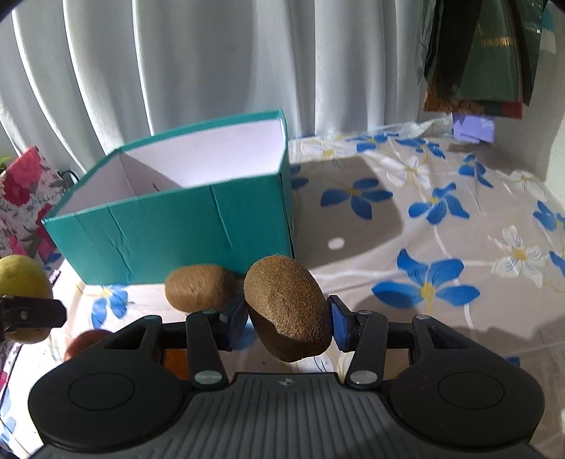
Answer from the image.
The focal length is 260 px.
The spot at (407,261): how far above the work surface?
about 0.0 centimeters

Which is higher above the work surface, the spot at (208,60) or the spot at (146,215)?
the spot at (208,60)

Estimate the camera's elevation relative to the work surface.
about 19.8 centimeters

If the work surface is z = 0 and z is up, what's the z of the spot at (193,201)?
about 9.7 centimeters

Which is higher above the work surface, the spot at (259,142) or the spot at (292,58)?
the spot at (292,58)

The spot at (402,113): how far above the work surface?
about 4.0 centimeters

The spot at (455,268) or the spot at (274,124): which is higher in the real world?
the spot at (274,124)

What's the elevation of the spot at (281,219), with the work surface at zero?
about 6.9 centimeters

